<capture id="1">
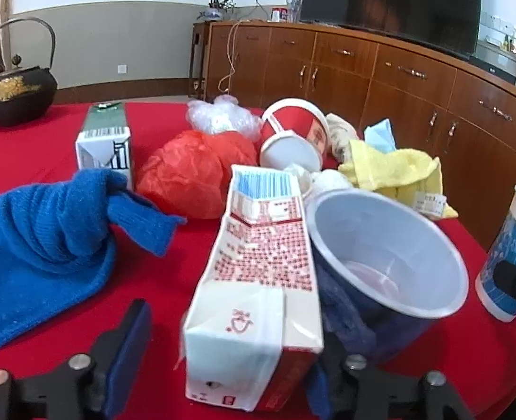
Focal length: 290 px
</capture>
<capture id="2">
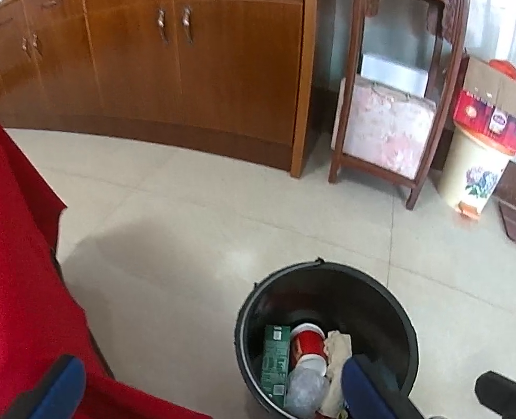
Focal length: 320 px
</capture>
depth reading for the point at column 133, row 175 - 102.4 centimeters.
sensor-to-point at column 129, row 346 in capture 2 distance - 56.1 centimeters.
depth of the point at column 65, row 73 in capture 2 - 108.9 centimeters.
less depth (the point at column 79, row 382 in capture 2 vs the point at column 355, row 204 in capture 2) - The point at column 79, row 382 in capture 2.
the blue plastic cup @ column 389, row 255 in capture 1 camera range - 15.4 centimeters.
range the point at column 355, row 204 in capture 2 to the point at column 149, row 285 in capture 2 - 65.0 centimeters.
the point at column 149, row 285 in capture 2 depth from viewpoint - 68.6 centimeters.
